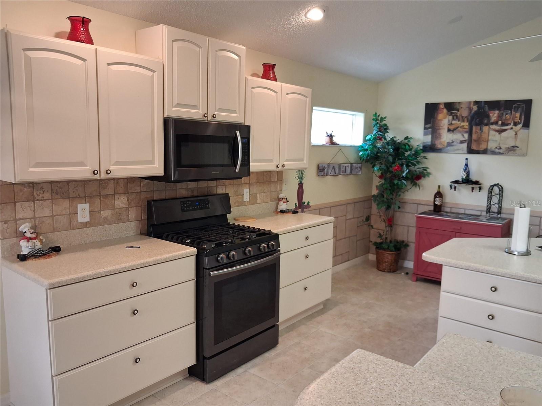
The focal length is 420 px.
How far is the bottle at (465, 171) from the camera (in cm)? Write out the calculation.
Endpoints: (465, 158), (465, 182)
True size ≈ 29.0 cm
Size in pixels = 182 - 158 = 24 px
Distance = focal length × true size / size in pixels = 420 × 29.0 / 24 = 507.5 cm
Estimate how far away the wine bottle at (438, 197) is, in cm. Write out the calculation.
Endpoints: (439, 185), (436, 212)
True size ≈ 34.4 cm
Size in pixels = √((439 - 436)² + (212 - 185)²) = 27 px
Distance = focal length × true size / size in pixels = 420 × 34.4 / 27 = 535.1 cm
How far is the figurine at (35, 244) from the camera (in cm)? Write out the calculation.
Endpoints: (20, 246), (60, 246)
True size ≈ 23.4 cm
Size in pixels = 60 - 20 = 40 px
Distance = focal length × true size / size in pixels = 420 × 23.4 / 40 = 245.7 cm
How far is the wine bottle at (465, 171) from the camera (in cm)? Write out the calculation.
Endpoints: (465, 158), (465, 182)
True size ≈ 29.0 cm
Size in pixels = 182 - 158 = 24 px
Distance = focal length × true size / size in pixels = 420 × 29.0 / 24 = 507.5 cm
